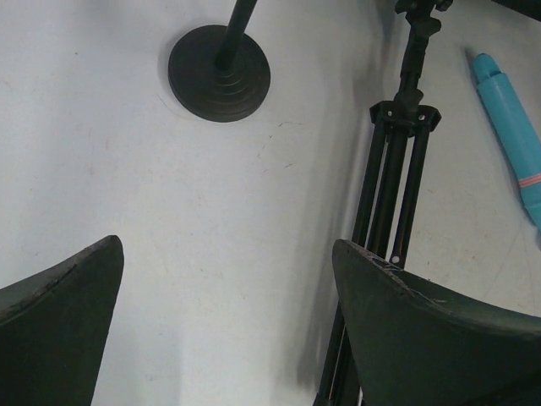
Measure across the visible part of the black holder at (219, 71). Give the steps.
True span ≈ 11.1 cm
Opposite edges: (209, 25), (228, 121)
Apparent span = √((228 - 209)² + (121 - 25)²) = 98 px
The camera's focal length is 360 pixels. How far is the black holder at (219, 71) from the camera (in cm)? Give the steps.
Depth = focal length × true span / apparent span = 360 × 11.1 / 98 = 40.8 cm
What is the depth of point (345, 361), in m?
0.325
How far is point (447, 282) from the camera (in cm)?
40.1
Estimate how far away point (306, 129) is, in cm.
40.9
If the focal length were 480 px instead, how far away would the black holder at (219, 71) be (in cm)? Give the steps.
Depth = focal length × true span / apparent span = 480 × 11.1 / 98 = 54.4 cm
